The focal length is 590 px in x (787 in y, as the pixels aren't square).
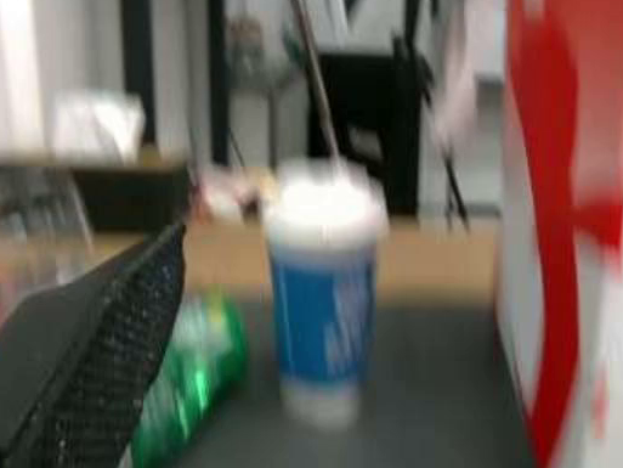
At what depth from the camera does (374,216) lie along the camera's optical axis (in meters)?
0.405

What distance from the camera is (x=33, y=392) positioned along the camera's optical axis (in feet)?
0.264

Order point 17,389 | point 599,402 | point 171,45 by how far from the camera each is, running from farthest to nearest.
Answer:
point 171,45, point 599,402, point 17,389

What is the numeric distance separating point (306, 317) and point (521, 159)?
16.8 cm

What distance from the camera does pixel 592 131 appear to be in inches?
10.73

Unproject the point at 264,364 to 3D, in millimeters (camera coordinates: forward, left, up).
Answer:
(512, 38, -84)

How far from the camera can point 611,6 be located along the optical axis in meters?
0.253

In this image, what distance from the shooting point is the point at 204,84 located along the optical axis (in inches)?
56.79

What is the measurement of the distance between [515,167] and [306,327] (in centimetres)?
16.7

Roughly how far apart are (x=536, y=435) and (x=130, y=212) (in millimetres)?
584

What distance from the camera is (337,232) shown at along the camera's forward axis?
1.305 feet

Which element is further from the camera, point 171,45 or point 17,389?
point 171,45

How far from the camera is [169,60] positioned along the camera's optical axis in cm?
120.6

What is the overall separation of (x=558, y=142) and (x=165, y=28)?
3.326ft

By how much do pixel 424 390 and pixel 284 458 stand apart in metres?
0.120

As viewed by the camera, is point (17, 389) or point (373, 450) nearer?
point (17, 389)

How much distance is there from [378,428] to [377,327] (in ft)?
0.484

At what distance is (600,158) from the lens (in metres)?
0.266

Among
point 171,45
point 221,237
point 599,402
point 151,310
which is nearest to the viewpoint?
point 151,310

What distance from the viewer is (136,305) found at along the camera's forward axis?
10.4cm

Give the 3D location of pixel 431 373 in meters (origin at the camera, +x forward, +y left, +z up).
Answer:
(0.474, -0.099, -0.086)

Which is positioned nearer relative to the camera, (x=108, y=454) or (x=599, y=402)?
(x=108, y=454)

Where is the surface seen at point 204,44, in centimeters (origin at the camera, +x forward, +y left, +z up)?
(143.1, 24.8, 33.5)
